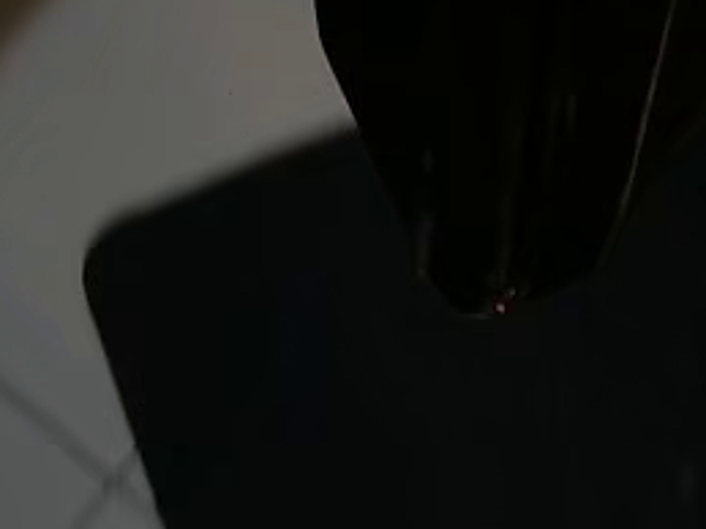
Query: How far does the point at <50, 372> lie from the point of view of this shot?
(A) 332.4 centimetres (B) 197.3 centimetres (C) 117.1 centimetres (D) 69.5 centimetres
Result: (D)
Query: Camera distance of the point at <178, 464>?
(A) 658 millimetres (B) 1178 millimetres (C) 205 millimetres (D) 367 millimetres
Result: (A)
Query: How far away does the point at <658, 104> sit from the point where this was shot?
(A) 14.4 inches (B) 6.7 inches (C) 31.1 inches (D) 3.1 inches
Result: (D)
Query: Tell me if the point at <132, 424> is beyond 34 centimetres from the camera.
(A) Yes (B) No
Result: (A)
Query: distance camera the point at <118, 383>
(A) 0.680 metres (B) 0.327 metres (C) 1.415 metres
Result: (A)
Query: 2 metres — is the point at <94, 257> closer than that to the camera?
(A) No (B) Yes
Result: (B)
